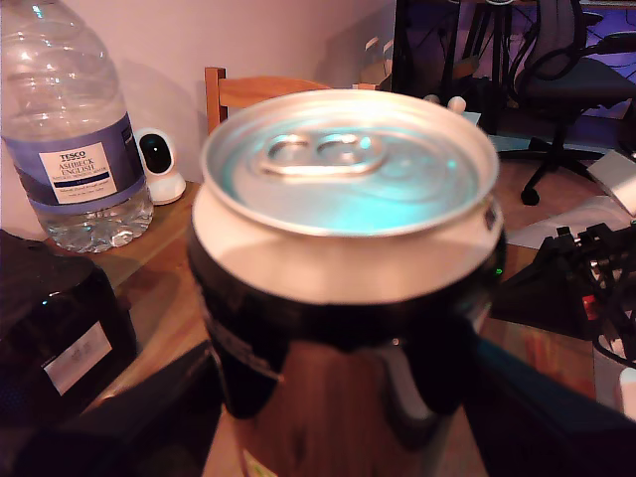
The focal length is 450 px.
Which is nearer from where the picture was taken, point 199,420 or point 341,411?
point 341,411

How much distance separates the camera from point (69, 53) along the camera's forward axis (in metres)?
0.528

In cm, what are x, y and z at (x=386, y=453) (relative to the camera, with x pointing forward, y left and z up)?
(9.5, -1.3, -4.4)

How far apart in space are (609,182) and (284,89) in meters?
0.580

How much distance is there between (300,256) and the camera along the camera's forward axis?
0.069 m

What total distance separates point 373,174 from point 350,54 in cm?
162.6

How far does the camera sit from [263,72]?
1.109 m

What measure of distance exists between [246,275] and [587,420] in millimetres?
65

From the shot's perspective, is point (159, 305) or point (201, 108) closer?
point (159, 305)

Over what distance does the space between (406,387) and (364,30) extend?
1749 mm

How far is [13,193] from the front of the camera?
1.976 ft

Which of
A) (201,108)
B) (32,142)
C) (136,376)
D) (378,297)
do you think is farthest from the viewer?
(201,108)

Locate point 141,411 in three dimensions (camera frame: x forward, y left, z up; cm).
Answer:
(8.6, 3.5, -3.2)

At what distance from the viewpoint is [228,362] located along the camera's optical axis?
88 millimetres

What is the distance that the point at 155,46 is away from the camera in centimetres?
78.5

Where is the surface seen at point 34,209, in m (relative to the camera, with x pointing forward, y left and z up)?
(0.604, 0.388, 0.047)

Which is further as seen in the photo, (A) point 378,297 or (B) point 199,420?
(B) point 199,420

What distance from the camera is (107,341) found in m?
0.441

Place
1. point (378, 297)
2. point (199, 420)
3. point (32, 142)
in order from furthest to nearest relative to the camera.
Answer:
point (32, 142)
point (199, 420)
point (378, 297)

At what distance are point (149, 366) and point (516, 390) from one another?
45.3 centimetres

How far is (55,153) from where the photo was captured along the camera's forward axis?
539mm

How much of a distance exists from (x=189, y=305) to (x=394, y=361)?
0.506 meters

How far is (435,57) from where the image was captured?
2615 mm
